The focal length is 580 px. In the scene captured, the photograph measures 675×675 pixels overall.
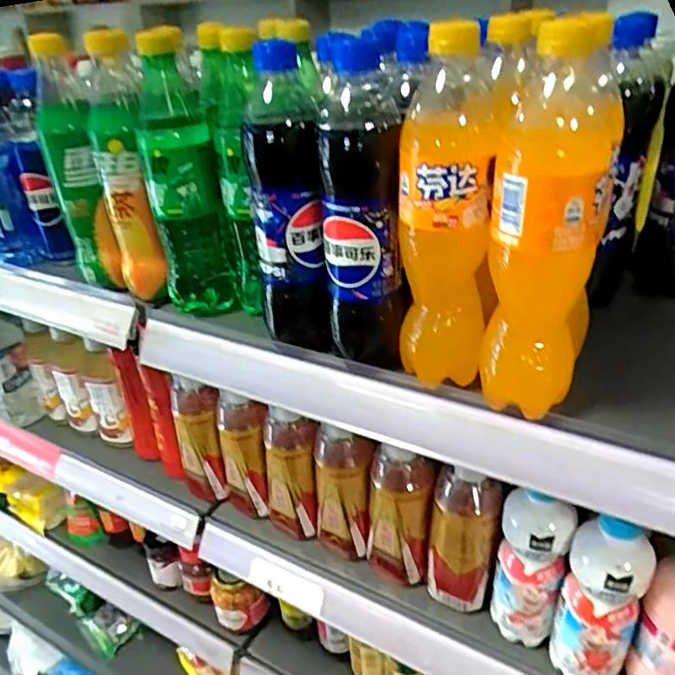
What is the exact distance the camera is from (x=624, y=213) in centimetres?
47.4

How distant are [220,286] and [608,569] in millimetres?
426

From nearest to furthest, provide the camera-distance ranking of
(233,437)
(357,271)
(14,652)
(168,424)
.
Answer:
(357,271) < (233,437) < (168,424) < (14,652)

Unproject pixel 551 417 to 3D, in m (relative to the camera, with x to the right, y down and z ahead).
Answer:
(0.147, 0.055, 0.393)

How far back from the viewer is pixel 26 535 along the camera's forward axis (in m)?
1.110

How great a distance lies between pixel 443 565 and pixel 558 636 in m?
0.118

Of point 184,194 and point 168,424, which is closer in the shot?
point 184,194

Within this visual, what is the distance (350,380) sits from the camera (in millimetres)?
454

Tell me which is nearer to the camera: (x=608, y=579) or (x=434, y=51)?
(x=434, y=51)

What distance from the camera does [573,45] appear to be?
301mm

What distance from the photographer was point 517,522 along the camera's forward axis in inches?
20.07

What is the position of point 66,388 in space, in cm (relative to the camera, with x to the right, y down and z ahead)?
(-39.1, 7.3, 83.8)

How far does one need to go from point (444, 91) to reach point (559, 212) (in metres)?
0.104

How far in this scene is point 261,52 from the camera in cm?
39.5

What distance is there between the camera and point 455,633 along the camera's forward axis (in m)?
0.587

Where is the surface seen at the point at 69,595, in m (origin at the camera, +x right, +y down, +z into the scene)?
(-0.569, 0.547, 1.232)

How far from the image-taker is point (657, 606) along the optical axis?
461mm

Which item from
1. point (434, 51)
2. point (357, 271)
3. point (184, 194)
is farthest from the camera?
point (184, 194)

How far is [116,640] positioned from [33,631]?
244 millimetres

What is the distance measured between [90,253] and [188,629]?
2.226 ft

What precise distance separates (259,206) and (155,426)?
0.432 metres

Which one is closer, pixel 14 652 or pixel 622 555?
pixel 622 555

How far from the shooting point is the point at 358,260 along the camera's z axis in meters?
0.410
